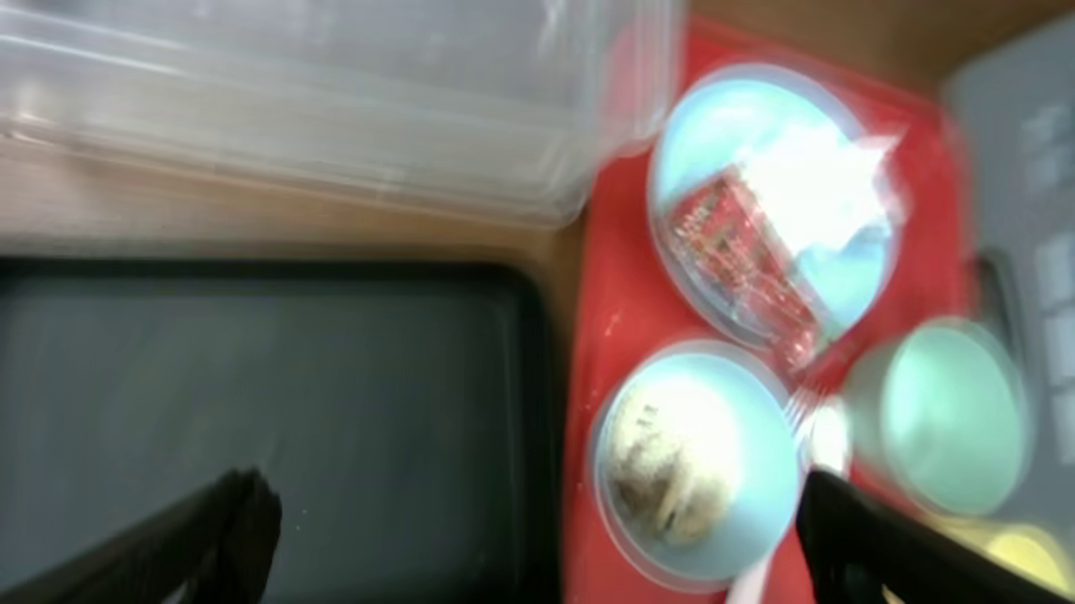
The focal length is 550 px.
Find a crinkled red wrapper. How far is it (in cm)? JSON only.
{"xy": [726, 244], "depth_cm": 33.1}
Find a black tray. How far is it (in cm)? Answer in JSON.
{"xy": [348, 376], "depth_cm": 27.6}
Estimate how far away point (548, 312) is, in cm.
31.4
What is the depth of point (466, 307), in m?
0.299
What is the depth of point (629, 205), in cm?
33.7
